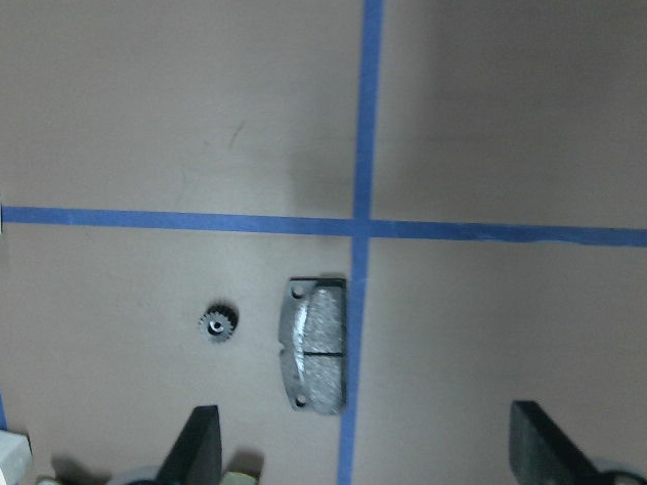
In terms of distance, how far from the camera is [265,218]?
270 mm

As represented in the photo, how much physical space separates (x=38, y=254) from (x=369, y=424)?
0.23 metres

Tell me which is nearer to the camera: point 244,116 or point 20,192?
point 244,116

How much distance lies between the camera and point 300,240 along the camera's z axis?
0.891 ft

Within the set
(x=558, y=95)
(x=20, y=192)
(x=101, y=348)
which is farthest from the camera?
(x=101, y=348)

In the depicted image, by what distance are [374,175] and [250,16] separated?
102 millimetres

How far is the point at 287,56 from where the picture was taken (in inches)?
9.60

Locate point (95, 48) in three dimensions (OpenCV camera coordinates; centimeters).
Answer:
(-12.0, -10.2, 25.1)

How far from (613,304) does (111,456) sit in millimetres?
335

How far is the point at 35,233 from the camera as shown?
28.4 centimetres

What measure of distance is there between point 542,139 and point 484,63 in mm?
49

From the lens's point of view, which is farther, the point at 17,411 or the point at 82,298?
the point at 17,411

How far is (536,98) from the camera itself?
24.0 centimetres

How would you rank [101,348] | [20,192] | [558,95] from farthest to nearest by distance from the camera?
[101,348]
[20,192]
[558,95]

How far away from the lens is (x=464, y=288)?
10.68 inches

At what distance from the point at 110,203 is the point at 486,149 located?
21.2 centimetres

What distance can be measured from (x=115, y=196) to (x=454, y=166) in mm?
191

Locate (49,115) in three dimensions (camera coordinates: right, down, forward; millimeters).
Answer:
(-152, -71, 264)

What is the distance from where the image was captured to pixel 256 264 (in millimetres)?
278

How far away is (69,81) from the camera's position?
25.7cm

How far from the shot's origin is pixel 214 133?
0.848 feet

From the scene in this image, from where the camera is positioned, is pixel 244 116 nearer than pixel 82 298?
Yes

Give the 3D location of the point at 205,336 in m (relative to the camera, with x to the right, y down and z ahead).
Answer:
(-0.071, 0.056, 0.286)
